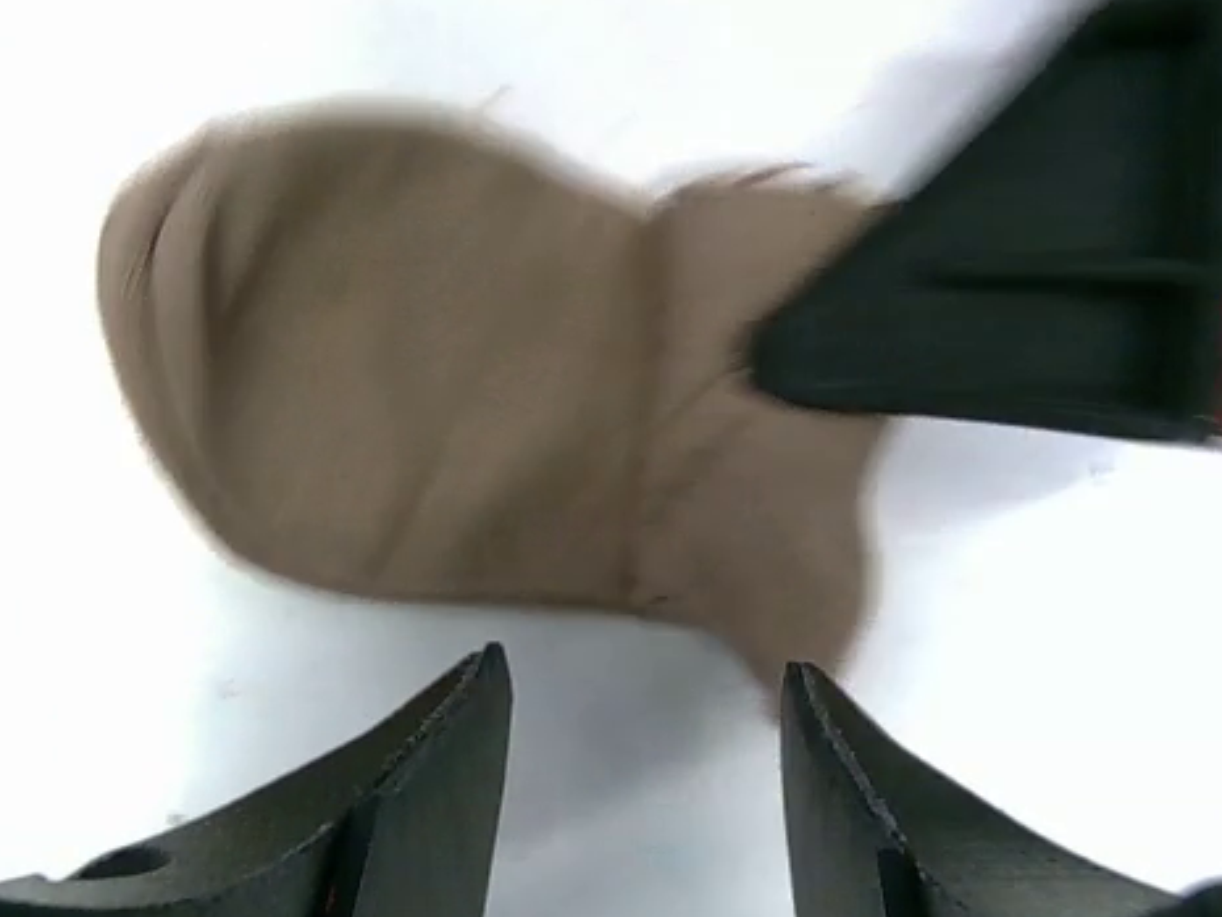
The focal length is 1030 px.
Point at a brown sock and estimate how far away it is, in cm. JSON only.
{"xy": [421, 361], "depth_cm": 17.9}
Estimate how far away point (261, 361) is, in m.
0.16
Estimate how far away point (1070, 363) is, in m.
0.16
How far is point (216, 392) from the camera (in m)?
0.16
